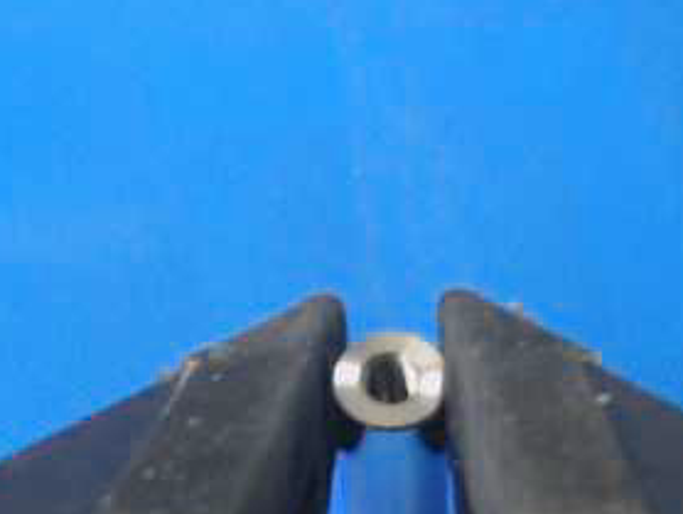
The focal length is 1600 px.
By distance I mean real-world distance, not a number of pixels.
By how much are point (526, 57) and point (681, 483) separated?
7.96 inches

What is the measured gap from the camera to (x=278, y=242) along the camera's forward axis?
0.864ft

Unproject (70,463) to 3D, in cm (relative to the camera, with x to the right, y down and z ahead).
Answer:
(-1.7, 1.3, 9.9)

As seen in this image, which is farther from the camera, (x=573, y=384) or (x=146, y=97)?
(x=146, y=97)

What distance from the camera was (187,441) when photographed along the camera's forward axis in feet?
0.344

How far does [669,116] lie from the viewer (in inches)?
11.10

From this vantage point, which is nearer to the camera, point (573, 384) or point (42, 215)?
point (573, 384)

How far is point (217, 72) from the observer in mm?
285

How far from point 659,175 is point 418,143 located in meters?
0.042

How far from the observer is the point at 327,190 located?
0.886 feet

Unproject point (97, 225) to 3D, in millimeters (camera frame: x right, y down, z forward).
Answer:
(-40, -5, 264)

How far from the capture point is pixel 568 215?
0.268 meters

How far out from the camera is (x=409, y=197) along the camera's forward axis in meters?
0.269

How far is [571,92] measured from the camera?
285 millimetres

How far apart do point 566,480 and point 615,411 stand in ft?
0.051

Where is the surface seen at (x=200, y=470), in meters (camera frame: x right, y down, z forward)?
(-0.009, 0.013, 0.098)

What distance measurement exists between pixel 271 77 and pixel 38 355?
2.69 inches

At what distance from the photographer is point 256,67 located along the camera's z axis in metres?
0.286

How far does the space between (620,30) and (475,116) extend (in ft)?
0.115

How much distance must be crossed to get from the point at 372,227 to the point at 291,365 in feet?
0.457

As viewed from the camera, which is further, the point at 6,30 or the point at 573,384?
the point at 6,30
